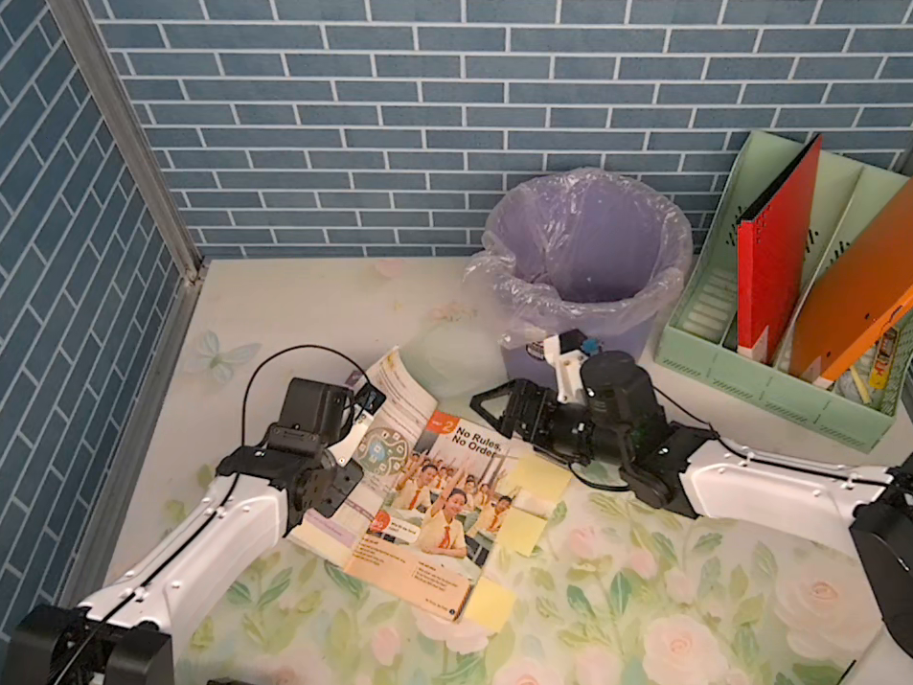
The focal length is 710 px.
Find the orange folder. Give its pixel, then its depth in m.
(892, 259), 0.795 m
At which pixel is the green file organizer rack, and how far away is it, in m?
(811, 285), 1.144 m
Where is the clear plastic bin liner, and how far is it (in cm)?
(568, 250), 102.3 cm
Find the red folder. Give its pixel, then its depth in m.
(775, 241), 0.908 m
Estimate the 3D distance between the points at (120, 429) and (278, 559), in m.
0.363
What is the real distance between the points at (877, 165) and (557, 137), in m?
0.454
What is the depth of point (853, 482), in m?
0.525
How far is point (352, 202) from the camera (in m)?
1.178
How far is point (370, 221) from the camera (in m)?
1.204
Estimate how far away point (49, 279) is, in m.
0.876
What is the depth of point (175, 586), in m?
0.477
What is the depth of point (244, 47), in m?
0.963
